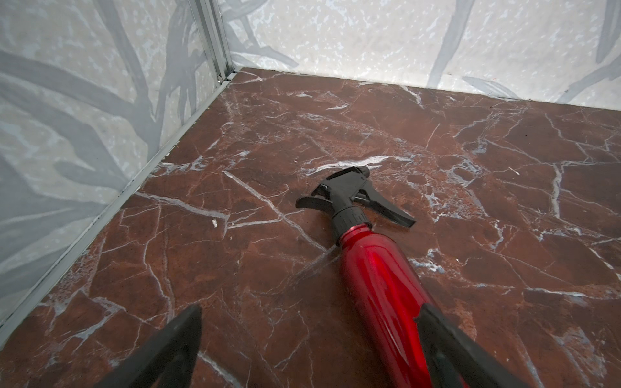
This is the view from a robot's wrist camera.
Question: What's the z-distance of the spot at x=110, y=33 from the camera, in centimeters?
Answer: About 25.0 cm

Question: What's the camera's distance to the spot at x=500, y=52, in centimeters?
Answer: About 33.3 cm

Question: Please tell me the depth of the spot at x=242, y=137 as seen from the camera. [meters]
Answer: About 0.278 m

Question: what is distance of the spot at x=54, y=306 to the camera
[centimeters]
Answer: About 16.3 cm

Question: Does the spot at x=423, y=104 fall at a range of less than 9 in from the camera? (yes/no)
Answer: No

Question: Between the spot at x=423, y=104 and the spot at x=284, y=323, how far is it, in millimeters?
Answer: About 325 mm

